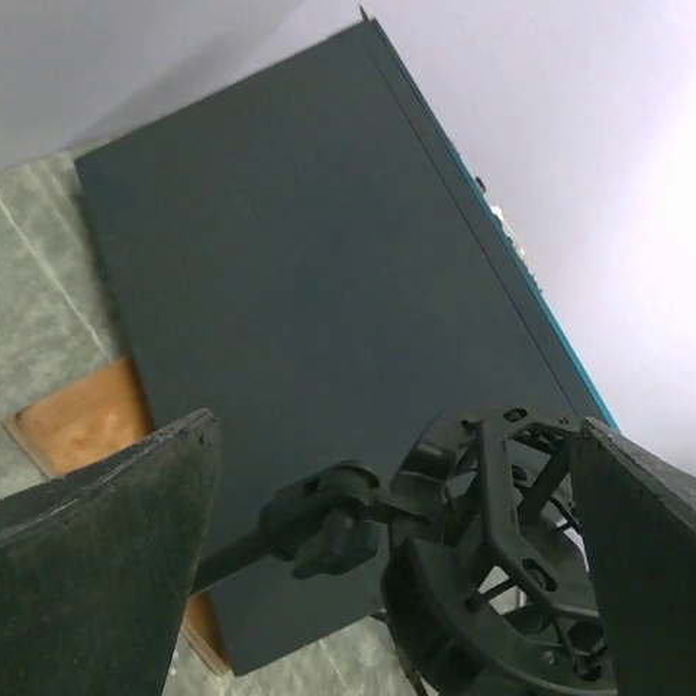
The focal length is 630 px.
Considering only the dark network switch and the empty shock mount, is the dark network switch in the foreground or the background?
A) the foreground
B) the background

B)

A hand sweeping in sideways from the left side of the frame would come level with which one first, the dark network switch or the empty shock mount?
A) the dark network switch
B) the empty shock mount

A)

If paper is unrolled rightward across the image from beyond both, which of the empty shock mount or the dark network switch vanishes under it first?
A) the dark network switch
B) the empty shock mount

A)

In OpenGL-style texture coordinates with v = 0 at the bottom of the image, which has the greater v, the dark network switch or the empty shock mount?
A) the empty shock mount
B) the dark network switch

B)

To drag a selection box from the center of the dark network switch to the center of the empty shock mount in top-origin pixel coordinates, would the y displacement be positive or negative?
A) positive
B) negative

A)

